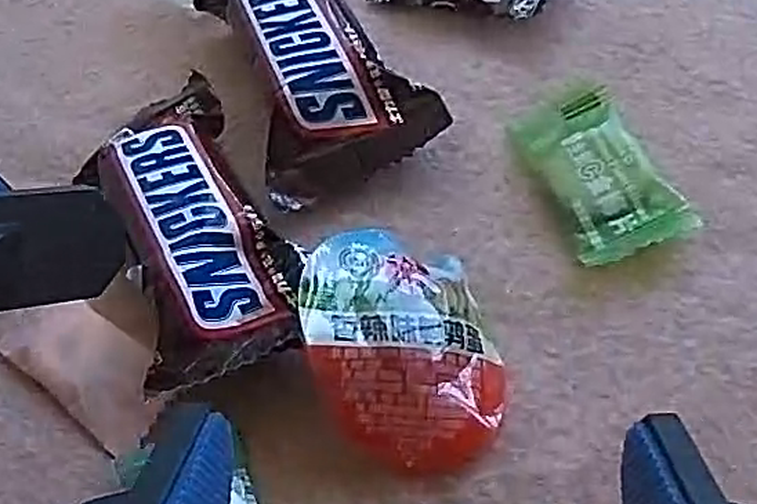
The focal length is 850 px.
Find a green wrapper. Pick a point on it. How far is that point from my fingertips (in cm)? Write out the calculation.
Where the fingertips would meet: at (425, 446), depth ≈ 12.9 cm
Green wrapper: at (578, 145), depth ≈ 17.7 cm
Ahead = object depth − fingertip depth = 17.7 − 12.9 = 4.8 cm
Right of the fingertips ≈ 3.2 cm
Down from the fingertips ≈ -5.0 cm
Total distance = √(ahead² + right² + down²) = √(4.8² + 3.2² + (-5.0)²) = 7.6 cm
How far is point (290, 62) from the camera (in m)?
0.18
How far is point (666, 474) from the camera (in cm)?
9.6
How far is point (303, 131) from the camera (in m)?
0.18
